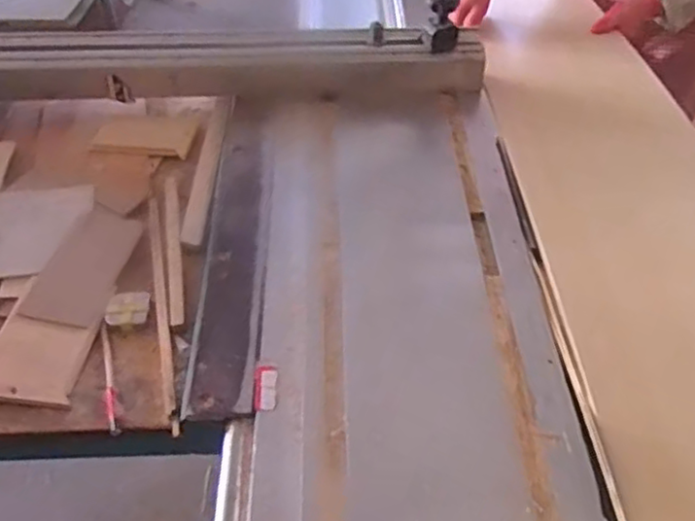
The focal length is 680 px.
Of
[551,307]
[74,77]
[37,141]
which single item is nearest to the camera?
[551,307]

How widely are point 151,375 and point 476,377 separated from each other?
31.5 cm

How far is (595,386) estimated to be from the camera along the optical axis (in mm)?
628

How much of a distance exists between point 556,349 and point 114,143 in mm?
612

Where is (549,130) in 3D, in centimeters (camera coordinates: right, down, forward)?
(27.7, -17.8, 92.3)

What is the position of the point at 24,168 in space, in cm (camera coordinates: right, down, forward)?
(-40.3, -11.5, 86.2)

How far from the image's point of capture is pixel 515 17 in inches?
47.45

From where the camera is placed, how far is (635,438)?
1.932 ft

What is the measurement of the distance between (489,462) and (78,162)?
625 millimetres

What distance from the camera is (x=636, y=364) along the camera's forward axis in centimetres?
64.3

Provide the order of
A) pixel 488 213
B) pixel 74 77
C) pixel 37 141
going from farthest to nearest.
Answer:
1. pixel 74 77
2. pixel 37 141
3. pixel 488 213

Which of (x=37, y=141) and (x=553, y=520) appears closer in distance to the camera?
(x=553, y=520)

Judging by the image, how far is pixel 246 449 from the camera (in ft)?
1.95

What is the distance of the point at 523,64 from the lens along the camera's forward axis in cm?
103.5

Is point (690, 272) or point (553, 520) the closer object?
point (553, 520)

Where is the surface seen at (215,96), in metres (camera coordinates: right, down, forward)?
(-0.190, -0.236, 0.983)

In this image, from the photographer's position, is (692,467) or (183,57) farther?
(183,57)

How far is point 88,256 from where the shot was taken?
2.530ft

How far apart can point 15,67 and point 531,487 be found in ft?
3.03

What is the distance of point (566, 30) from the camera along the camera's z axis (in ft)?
3.72

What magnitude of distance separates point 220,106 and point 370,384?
1.719 ft

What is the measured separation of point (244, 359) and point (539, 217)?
37.8cm

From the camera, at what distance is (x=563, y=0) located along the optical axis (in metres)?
1.25
